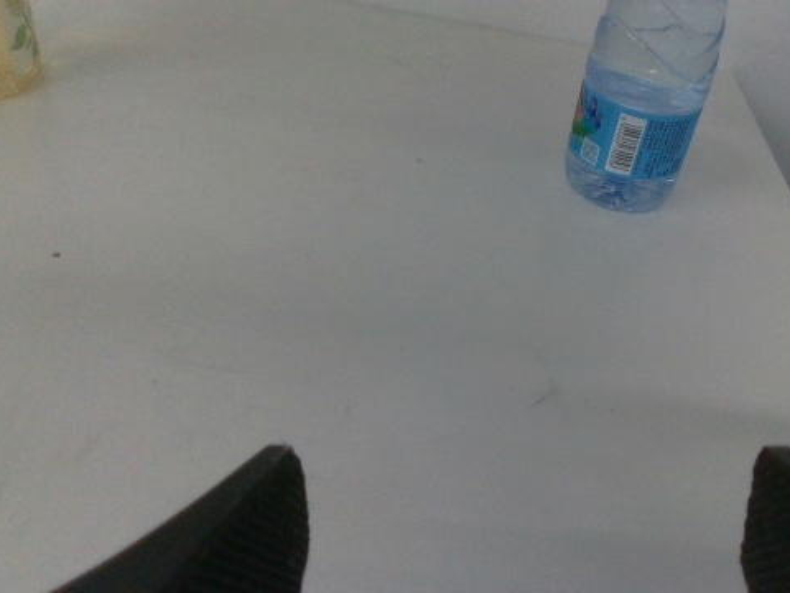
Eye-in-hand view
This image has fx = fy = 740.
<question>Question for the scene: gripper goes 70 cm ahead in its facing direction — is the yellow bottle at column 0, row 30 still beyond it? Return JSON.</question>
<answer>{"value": false}</answer>
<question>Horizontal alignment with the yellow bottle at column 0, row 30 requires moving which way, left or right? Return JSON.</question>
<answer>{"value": "left"}</answer>
